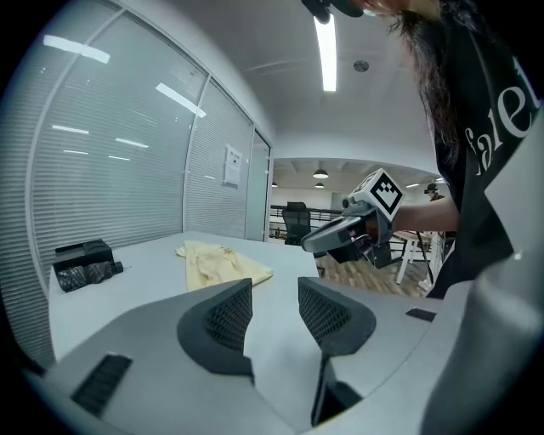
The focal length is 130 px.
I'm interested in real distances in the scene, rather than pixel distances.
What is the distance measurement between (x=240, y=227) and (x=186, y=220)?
90.9 centimetres

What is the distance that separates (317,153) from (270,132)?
1101mm

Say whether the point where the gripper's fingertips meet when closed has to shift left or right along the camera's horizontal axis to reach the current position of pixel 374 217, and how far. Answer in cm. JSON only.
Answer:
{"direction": "right", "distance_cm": 14.8}

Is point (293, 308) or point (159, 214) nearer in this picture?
point (293, 308)

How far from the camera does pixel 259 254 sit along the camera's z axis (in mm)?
658

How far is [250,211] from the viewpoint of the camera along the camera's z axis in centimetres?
214.7

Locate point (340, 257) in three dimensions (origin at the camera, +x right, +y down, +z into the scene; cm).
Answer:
(13.2, 7.8, 22.8)

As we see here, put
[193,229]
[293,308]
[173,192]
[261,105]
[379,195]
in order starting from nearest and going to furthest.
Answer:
[379,195] < [293,308] < [173,192] < [193,229] < [261,105]

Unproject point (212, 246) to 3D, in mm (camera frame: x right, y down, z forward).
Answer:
(-310, 149, 622)

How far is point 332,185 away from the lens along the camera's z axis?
4.08 metres

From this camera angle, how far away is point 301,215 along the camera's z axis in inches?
79.16

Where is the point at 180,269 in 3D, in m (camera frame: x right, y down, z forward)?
(-0.353, 0.198, 0.411)

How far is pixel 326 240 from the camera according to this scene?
0.19m

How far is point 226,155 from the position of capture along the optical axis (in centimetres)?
139.5

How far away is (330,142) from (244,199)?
7.315 feet

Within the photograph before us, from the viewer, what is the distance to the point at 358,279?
1.56m

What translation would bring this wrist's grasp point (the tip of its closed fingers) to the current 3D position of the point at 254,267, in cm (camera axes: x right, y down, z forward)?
(-7.9, 14.0, 37.3)

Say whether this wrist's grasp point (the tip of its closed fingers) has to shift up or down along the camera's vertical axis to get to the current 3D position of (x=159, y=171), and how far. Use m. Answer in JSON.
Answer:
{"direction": "up", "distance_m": 0.391}

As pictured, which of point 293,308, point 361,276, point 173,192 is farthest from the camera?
point 361,276

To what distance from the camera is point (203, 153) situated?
1076 mm

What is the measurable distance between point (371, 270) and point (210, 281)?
2.49 m

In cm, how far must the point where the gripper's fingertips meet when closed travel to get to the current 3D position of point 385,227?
17.6

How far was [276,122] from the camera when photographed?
2.73m

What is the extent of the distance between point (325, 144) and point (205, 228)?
2.81 meters

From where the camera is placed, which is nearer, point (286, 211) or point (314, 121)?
point (286, 211)

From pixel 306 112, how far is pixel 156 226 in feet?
11.60

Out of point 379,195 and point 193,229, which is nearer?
point 379,195
